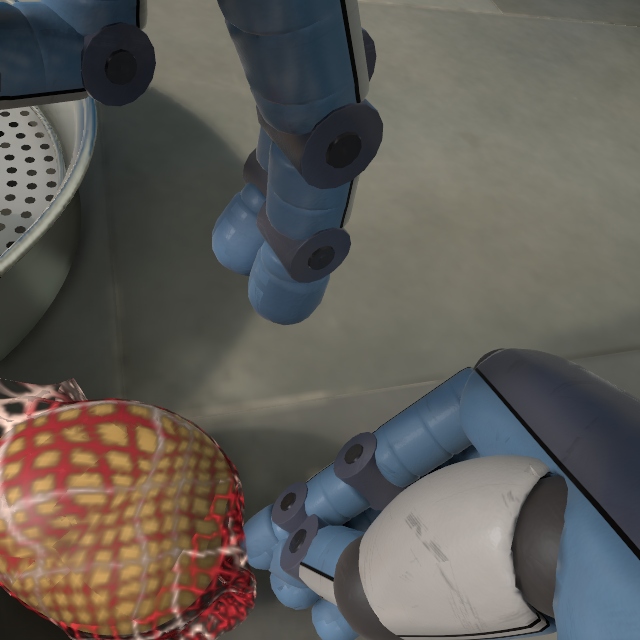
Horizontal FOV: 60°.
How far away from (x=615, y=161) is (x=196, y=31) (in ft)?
0.879

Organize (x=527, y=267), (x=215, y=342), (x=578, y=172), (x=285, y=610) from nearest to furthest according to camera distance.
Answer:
1. (x=285, y=610)
2. (x=215, y=342)
3. (x=527, y=267)
4. (x=578, y=172)

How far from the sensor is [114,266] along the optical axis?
0.220m

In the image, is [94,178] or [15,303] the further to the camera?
[94,178]

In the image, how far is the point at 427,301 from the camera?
244 mm

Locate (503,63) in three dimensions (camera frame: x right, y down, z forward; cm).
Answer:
(12.9, -18.0, 39.0)

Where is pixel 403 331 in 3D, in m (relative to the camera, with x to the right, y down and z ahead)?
(0.035, 0.005, 0.231)

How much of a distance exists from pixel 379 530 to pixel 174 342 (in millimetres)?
132

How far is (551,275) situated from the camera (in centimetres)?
27.1

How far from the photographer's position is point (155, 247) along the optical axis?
229mm

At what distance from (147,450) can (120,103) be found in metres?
0.079

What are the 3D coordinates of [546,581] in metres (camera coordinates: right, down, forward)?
(0.029, 0.033, 0.070)

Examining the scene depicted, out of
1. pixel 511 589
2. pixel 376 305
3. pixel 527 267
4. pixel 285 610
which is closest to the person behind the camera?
pixel 511 589

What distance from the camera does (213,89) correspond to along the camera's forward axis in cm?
30.1

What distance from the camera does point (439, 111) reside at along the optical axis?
1.103 ft

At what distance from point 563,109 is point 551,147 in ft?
0.167

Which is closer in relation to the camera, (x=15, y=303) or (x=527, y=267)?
(x=15, y=303)

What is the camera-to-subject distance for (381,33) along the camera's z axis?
37.8cm

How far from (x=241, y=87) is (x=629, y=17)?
0.393m

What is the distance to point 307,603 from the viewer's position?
142mm

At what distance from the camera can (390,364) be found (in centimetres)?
22.0

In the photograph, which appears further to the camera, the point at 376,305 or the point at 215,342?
the point at 376,305
